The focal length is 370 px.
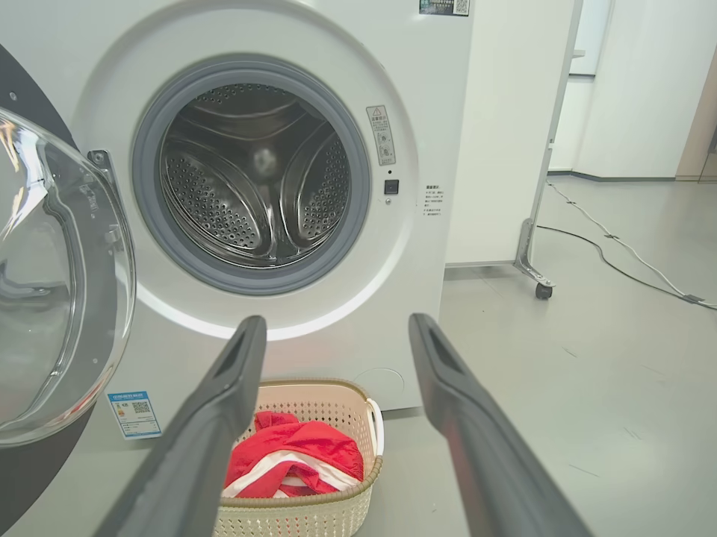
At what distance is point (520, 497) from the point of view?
6.6cm

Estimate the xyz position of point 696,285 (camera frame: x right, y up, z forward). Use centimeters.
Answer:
(114.0, -5.6, 129.4)

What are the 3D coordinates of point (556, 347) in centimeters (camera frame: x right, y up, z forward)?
(48.1, -19.3, 93.9)

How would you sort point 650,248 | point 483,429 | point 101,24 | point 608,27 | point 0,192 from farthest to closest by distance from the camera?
point 608,27 > point 650,248 > point 101,24 > point 0,192 > point 483,429

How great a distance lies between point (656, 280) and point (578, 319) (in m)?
0.487

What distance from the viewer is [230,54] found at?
1.352 feet

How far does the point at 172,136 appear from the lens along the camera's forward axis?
1.459 ft

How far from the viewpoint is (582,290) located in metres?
1.231

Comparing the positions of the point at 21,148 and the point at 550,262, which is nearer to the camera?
the point at 21,148

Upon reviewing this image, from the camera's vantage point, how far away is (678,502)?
56.9 cm

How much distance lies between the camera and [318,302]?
1.892ft

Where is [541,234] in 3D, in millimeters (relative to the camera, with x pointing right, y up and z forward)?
(834, 155, 1749)

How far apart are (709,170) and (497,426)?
4039 millimetres

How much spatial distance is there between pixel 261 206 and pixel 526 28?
0.882 metres

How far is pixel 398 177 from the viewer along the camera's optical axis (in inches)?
20.40

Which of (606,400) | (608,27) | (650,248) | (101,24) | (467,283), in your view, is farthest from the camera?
(608,27)

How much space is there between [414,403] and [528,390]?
10.70 inches

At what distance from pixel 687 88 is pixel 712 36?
13.65 inches

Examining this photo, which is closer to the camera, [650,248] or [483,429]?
[483,429]

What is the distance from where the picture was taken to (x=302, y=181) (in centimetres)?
50.0

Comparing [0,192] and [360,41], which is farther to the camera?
[360,41]

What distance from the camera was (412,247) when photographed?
1.806ft

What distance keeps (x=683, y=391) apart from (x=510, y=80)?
0.829 meters
